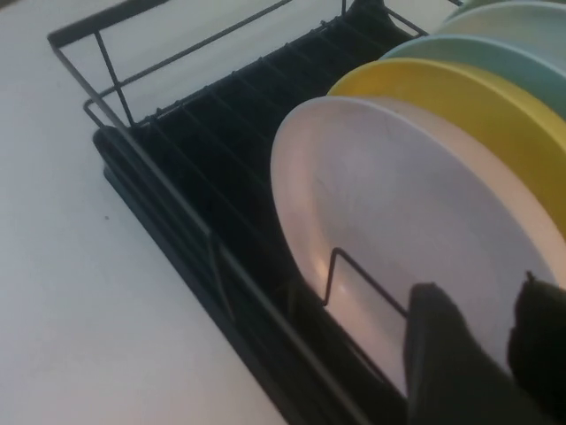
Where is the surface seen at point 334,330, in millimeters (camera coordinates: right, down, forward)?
(35, 66, 314)

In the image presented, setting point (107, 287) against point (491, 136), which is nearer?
point (491, 136)

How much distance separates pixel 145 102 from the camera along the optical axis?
1.679 ft

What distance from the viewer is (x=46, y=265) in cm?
40.5

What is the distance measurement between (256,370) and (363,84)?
0.190m

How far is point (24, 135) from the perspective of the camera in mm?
494

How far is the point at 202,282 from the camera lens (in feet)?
1.197

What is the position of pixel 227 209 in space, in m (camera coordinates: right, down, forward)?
(-0.034, -0.007, 0.381)

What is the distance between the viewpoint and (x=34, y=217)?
1.425 feet

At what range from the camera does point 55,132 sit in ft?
1.621

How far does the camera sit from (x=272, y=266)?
35.0cm

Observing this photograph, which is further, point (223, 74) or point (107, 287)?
point (223, 74)

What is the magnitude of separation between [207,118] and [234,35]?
178mm

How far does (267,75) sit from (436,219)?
280mm

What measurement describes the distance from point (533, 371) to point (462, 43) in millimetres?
147

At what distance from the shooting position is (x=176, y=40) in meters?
0.568

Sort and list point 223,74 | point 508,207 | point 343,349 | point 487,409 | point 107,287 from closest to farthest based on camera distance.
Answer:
point 487,409
point 508,207
point 343,349
point 107,287
point 223,74
